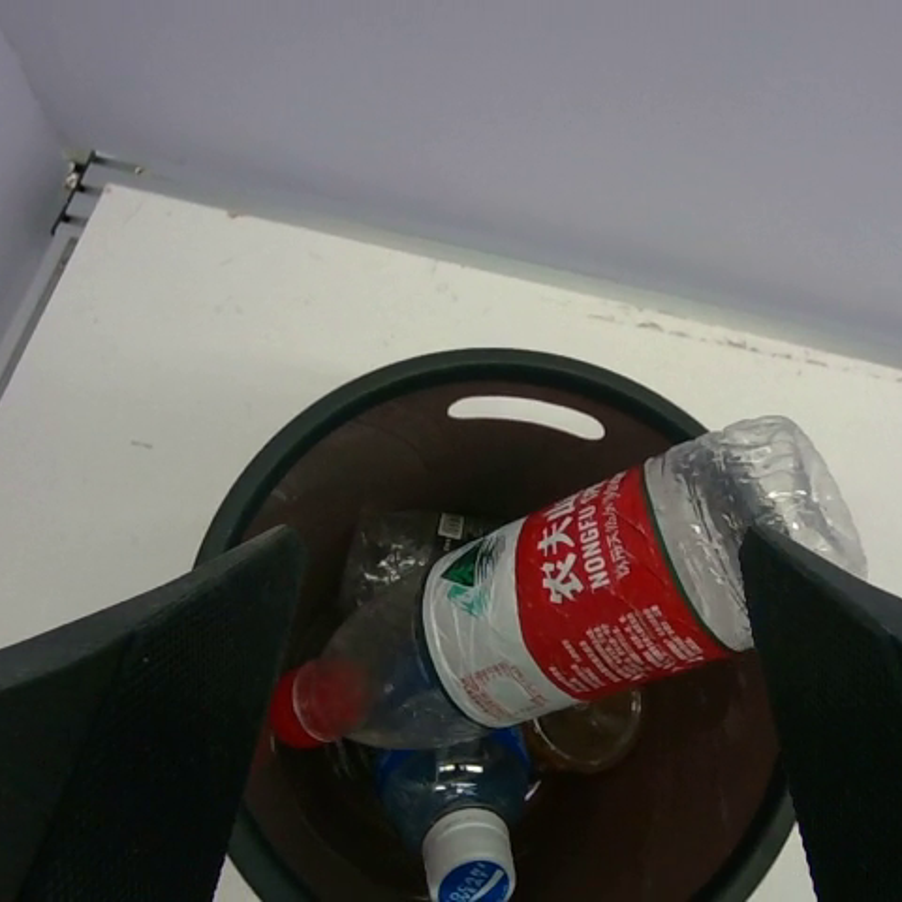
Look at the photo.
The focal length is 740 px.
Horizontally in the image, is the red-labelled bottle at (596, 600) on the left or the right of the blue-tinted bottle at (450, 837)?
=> right
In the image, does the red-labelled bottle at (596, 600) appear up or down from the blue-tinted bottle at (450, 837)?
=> up
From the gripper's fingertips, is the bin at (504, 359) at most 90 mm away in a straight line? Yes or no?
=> no
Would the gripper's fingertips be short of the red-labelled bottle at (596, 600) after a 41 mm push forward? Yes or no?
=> no
